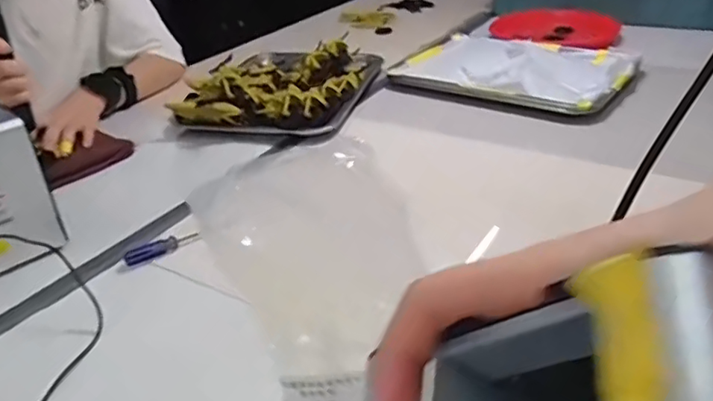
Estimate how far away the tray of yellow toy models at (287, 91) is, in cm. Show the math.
Endpoints: (165, 105), (382, 64)
Real span ≈ 35.8 cm
Span in the image = √((382 − 165)² + (105 − 64)²) = 221 px
Focal length ≈ 580 px
Distance from the camera = focal length × real span / span in the image = 580 × 35.8 / 221 = 94.0 cm
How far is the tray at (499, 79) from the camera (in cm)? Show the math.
Endpoints: (394, 66), (621, 90)
Real span ≈ 37.2 cm
Span in the image = √((621 − 394)² + (90 − 66)²) = 228 px
Distance from the camera = focal length × real span / span in the image = 580 × 37.2 / 228 = 94.6 cm
